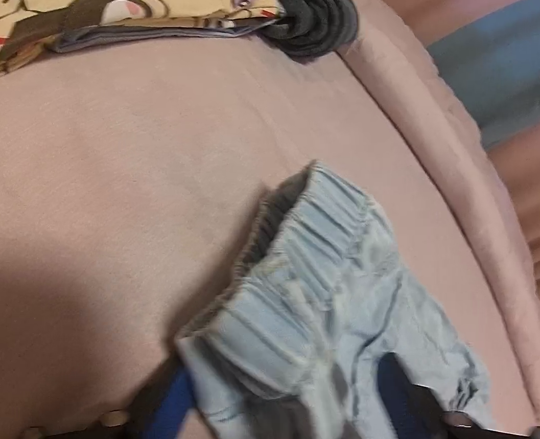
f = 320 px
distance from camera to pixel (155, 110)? 13.7 cm.
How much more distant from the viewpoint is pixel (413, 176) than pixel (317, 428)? 32.2 cm.
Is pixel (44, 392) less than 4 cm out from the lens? Nope.
